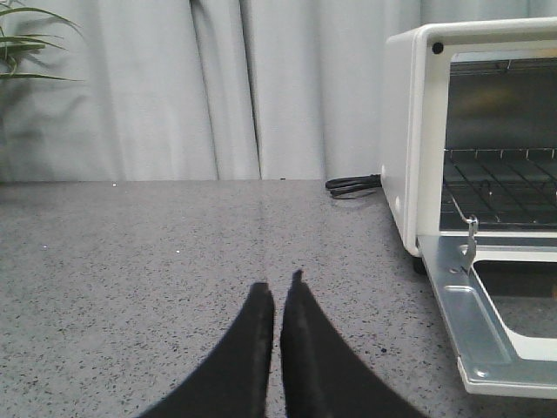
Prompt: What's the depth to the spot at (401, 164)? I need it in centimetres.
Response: Approximately 36.0 cm.

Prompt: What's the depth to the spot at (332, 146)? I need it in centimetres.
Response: Approximately 68.8 cm.

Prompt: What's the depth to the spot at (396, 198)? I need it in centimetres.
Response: Approximately 40.0 cm.

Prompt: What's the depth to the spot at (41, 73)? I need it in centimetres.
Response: Approximately 69.2 cm.

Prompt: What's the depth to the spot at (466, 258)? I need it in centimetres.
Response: Approximately 30.8 cm.

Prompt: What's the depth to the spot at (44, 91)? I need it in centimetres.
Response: Approximately 70.2 cm.

